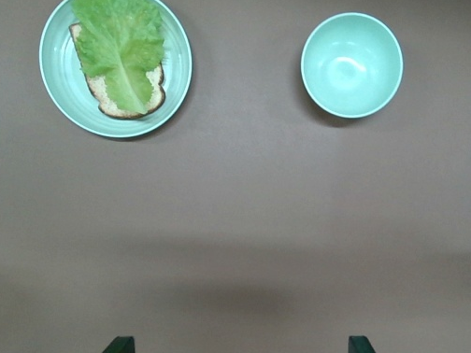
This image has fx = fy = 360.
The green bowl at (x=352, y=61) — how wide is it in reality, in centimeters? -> ~13.6cm
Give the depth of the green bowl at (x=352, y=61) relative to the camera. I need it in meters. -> ~0.510m
